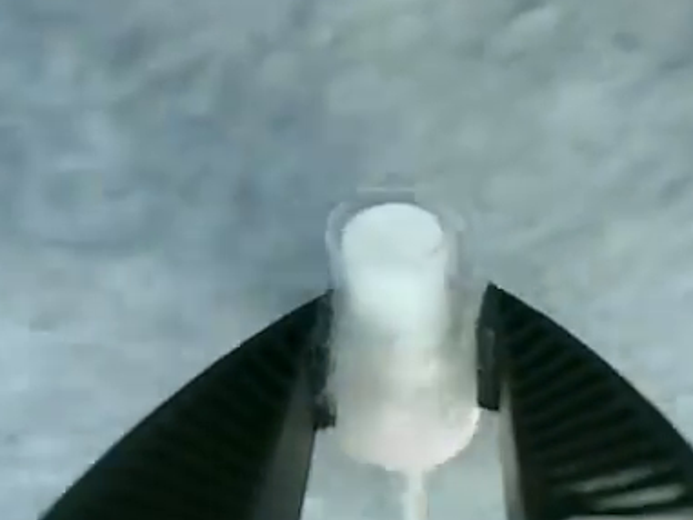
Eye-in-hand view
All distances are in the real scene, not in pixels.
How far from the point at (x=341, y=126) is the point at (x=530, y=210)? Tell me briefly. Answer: The distance is about 0.030 meters.
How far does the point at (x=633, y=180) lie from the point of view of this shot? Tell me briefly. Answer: 0.110 meters.
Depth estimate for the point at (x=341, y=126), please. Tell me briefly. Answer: The depth is 0.101 meters.
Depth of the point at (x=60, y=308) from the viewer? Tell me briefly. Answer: 0.124 meters or so.
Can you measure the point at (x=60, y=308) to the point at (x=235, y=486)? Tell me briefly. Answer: Estimated: 0.046 meters.
